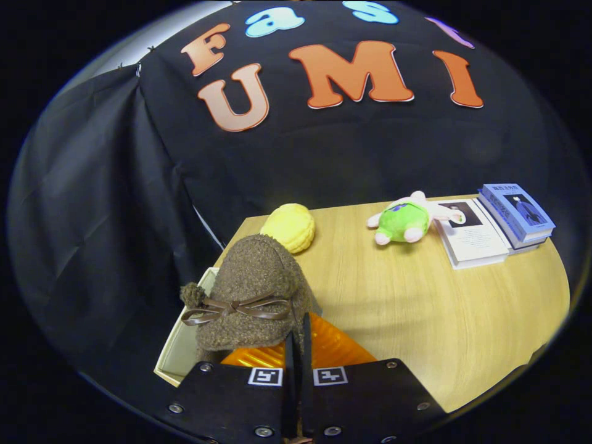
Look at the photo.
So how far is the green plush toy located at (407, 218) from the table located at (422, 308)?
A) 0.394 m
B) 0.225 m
B) 0.225 m
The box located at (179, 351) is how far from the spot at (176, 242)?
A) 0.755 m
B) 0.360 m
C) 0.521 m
A) 0.755 m
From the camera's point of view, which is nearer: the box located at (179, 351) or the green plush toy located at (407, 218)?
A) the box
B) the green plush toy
A) the box
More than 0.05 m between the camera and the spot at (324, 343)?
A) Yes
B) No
A) Yes
